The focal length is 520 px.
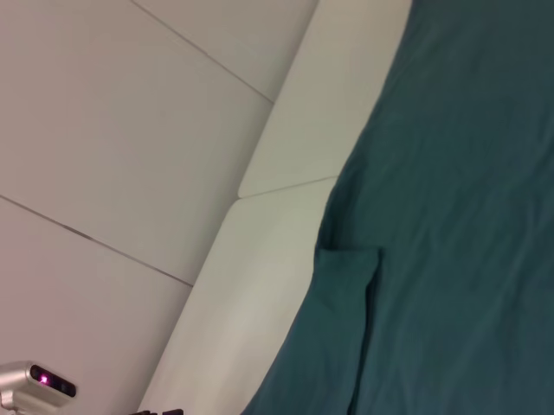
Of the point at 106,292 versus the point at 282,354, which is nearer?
the point at 282,354

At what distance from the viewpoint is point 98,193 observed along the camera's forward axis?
83.8 cm

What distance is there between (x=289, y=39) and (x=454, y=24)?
1.543 ft

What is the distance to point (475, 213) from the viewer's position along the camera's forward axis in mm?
448

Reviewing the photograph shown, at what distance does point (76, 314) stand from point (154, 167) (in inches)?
10.41

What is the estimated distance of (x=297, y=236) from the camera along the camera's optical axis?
2.204ft

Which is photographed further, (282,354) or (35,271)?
(35,271)

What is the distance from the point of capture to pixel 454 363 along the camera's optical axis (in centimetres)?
39.2

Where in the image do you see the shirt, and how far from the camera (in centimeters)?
[459,217], 46.1 centimeters

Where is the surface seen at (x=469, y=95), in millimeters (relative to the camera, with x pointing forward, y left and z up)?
(532, -189, 115)

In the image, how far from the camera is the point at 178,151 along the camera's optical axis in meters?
0.909

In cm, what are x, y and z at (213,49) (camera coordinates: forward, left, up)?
(94.9, 12.4, 28.9)

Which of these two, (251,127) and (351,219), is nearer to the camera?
(351,219)

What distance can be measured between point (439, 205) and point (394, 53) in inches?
11.73

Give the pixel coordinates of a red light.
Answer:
(43, 379)

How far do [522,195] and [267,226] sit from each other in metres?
0.403

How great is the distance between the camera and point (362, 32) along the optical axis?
0.822 m

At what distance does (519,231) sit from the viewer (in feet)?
1.324

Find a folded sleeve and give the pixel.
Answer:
[346,286]

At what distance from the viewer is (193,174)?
92.2 cm
